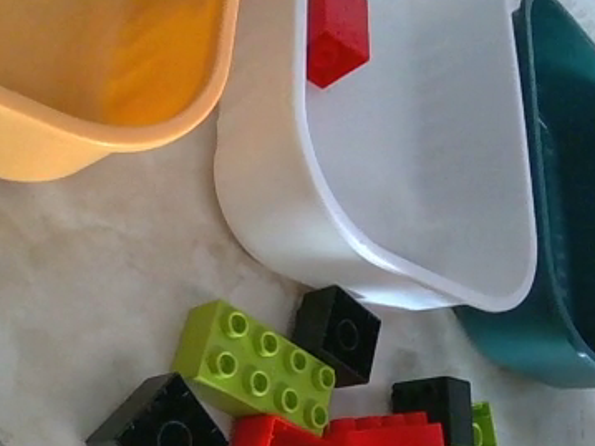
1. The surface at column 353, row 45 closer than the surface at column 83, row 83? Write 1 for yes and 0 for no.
0
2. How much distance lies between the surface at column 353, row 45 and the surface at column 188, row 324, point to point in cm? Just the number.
16
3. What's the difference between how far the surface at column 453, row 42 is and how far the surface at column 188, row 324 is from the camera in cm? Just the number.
15
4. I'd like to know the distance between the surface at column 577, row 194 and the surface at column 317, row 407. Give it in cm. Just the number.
33
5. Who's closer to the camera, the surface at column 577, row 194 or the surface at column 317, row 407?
surface at column 317, row 407
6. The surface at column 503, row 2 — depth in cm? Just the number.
38
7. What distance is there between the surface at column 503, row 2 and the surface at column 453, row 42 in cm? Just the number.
3
